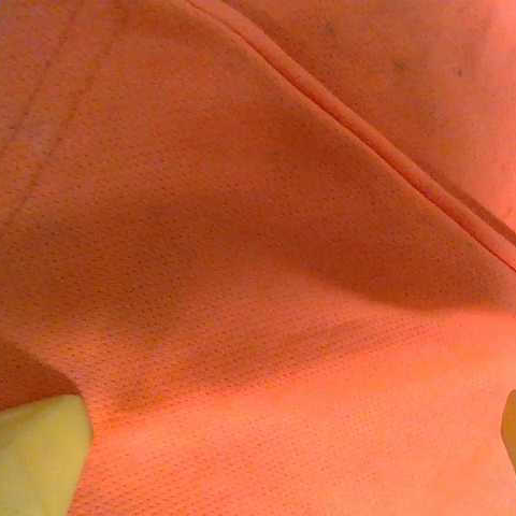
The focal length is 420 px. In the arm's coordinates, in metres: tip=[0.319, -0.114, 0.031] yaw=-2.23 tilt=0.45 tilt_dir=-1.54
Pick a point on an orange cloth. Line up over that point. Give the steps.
Orange cloth: pixel (224, 214)
Where the gripper would land: (272, 382)
Gap right in the image ≈ -0.010 m
Gap up in the image ≈ 0.043 m
Image right, in the arm's axes = (cos(yaw), sin(yaw)) = (cos(-2.23), sin(-2.23)) = (-0.612, -0.790)
Image up, in the arm's axes = (-sin(yaw), cos(yaw)) = (0.790, -0.612)
Move = gap right × image right + gap up × image up = -0.010 × (-0.612, -0.790) + 0.043 × (0.790, -0.612) = (0.040, -0.018) m
Target = tip + move = (0.319, -0.114) + (0.040, -0.018) = (0.359, -0.132) m
Length of the move = √(0.040² + (-0.018)²) = 0.044 m
Lined up before moving (within 0.02 m)? 0.044 ≥ 0.02, so no
